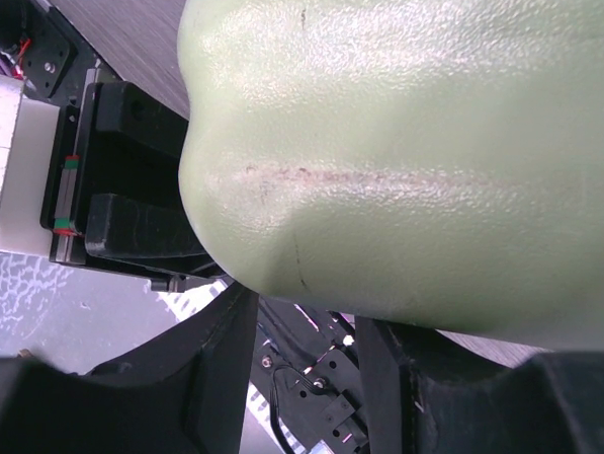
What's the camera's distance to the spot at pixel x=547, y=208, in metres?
about 0.061m
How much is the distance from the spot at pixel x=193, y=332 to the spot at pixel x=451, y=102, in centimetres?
about 6.8cm
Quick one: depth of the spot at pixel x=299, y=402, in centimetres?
about 36.3cm
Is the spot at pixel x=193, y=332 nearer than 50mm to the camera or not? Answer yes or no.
no
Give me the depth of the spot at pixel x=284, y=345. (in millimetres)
about 373mm
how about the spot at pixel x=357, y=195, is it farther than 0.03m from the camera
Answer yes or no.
yes
